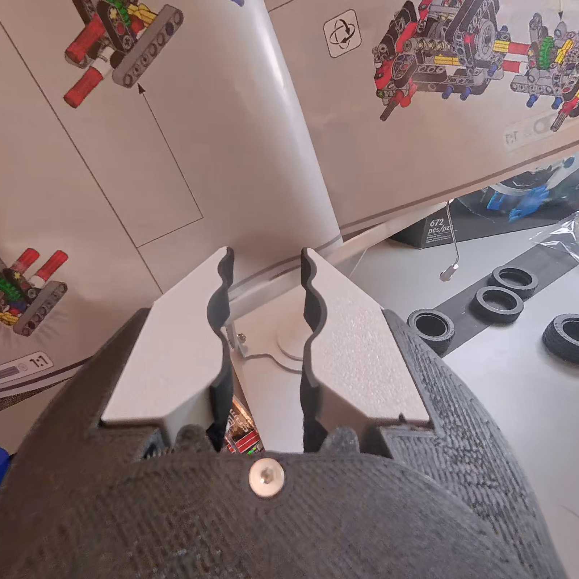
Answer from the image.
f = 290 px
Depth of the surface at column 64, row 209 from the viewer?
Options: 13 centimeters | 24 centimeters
13 centimeters

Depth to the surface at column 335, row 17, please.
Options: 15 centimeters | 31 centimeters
15 centimeters

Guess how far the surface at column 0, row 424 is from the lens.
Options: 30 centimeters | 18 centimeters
30 centimeters

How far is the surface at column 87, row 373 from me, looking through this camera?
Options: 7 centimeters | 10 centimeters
7 centimeters

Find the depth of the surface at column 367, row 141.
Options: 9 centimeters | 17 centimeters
17 centimeters

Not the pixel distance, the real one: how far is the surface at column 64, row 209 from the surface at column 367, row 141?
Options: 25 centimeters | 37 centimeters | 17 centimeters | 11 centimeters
17 centimeters

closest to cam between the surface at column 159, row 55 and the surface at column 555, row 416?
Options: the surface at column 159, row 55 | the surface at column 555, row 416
the surface at column 159, row 55

